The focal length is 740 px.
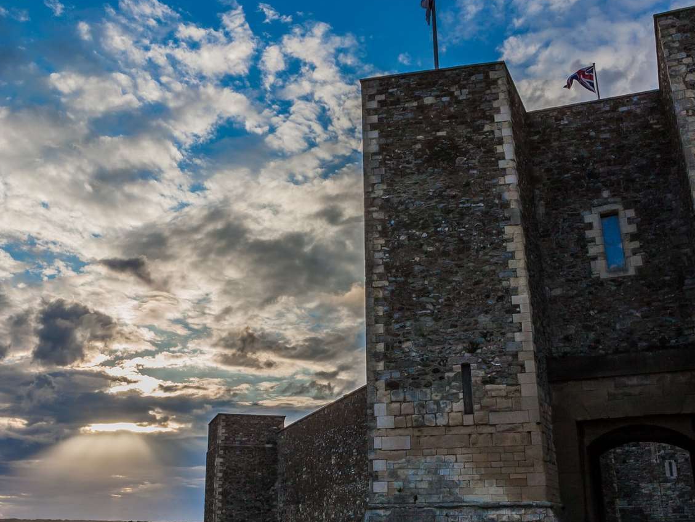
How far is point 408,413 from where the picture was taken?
1337 centimetres

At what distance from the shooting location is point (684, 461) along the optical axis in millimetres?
26434

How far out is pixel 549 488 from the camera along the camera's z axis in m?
12.7

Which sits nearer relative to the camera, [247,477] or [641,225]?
[641,225]

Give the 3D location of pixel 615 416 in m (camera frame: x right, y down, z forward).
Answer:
(4.95, 2.86, 13.84)

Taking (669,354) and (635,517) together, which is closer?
(669,354)

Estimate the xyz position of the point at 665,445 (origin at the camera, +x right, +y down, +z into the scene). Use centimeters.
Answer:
(1134, 656, 2677)

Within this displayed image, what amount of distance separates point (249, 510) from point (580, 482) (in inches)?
818

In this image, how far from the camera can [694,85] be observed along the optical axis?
43.7 ft

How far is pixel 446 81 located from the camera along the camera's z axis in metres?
15.4

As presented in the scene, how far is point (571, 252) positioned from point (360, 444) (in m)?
9.61

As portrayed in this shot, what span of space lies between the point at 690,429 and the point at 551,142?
20.7 ft

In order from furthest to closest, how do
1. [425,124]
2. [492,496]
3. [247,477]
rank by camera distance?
[247,477], [425,124], [492,496]

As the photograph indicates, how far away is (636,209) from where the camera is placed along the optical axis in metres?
14.8

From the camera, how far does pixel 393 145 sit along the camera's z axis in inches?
599

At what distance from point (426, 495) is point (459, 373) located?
84.8 inches

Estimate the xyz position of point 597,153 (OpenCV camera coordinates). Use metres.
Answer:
(5.22, -2.24, 15.44)

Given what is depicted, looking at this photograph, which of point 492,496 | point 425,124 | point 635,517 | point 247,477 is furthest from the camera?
point 247,477

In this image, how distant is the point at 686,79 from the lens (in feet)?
44.0

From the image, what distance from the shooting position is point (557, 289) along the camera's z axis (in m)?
14.9

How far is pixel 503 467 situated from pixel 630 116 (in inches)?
307

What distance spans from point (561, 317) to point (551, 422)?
83.5 inches

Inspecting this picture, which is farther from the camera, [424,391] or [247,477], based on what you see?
[247,477]
